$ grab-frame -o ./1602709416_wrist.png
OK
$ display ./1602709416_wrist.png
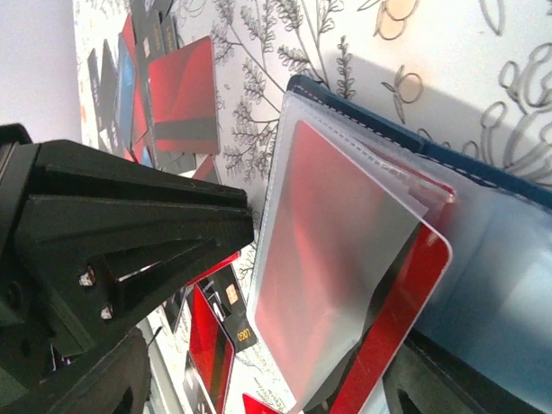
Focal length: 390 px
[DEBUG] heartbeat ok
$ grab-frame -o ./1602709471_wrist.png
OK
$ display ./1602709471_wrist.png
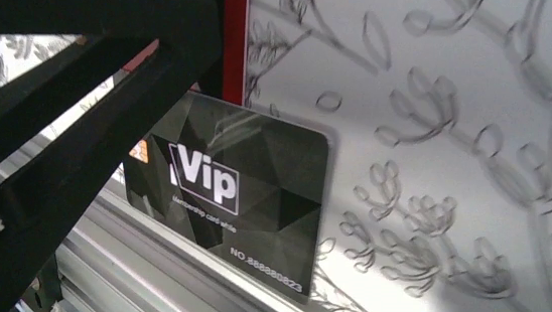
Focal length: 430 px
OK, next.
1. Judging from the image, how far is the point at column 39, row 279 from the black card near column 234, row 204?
About 16.0 cm
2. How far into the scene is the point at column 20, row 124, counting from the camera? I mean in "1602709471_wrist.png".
About 10.9 cm
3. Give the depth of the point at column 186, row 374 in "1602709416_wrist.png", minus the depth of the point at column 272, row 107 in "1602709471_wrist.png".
17.1 cm
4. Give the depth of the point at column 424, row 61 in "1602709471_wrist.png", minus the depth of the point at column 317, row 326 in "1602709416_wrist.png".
-2.6 cm
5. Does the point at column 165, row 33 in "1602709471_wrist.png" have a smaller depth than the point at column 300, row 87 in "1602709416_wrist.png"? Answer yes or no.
Yes
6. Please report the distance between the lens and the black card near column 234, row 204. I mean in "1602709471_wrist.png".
About 13.0 cm
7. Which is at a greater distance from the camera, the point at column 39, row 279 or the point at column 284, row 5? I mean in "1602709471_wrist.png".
The point at column 39, row 279
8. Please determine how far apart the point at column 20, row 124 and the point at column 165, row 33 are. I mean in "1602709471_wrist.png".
About 4.9 cm
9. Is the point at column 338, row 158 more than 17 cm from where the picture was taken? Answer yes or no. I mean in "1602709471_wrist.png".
No
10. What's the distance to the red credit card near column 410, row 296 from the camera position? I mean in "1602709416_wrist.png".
About 8.1 cm
